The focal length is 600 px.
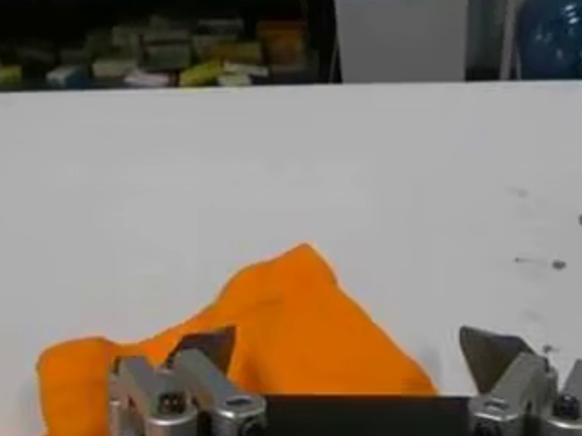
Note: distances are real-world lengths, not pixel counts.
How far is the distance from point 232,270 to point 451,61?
1234 millimetres

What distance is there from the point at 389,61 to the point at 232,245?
120.4 centimetres

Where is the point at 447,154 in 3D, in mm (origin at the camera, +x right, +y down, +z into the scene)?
(86, -35, 320)

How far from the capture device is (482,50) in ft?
5.467

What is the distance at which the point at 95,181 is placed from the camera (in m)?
0.350

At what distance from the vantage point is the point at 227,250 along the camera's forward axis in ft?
0.963

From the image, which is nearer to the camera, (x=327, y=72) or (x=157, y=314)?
(x=157, y=314)

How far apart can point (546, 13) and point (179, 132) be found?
4.147 ft

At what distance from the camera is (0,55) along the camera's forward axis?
75.53 inches

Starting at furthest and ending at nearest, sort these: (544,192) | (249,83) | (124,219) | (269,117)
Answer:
(249,83), (269,117), (124,219), (544,192)

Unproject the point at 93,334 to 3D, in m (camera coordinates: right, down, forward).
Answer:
(-0.086, 0.051, 0.268)

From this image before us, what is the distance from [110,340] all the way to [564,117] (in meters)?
0.264

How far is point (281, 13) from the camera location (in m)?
1.737

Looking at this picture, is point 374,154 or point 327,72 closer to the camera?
point 374,154

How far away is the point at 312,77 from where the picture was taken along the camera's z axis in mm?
1690

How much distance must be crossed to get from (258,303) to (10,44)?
1.978 m

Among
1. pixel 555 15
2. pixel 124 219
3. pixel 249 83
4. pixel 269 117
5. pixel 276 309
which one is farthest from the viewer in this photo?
pixel 249 83

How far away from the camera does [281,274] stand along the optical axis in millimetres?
270

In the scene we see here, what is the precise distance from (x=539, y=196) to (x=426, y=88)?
0.115 metres

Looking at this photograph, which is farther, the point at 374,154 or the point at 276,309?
the point at 374,154

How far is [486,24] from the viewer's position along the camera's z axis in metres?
1.614

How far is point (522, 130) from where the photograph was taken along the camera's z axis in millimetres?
325

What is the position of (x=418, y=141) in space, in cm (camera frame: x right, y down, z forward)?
(7.2, -4.3, 33.2)
